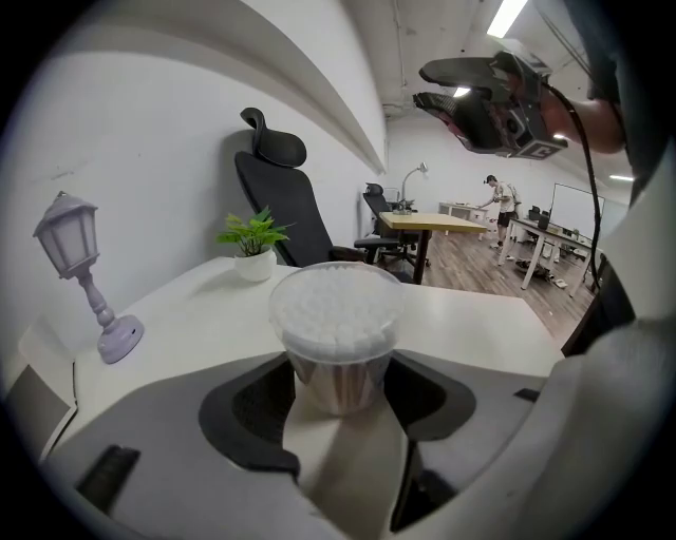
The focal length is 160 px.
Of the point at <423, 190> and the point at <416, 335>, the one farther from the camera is the point at <423, 190>.
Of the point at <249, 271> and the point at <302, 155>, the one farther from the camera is the point at <302, 155>.
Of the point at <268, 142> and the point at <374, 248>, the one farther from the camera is the point at <374, 248>.
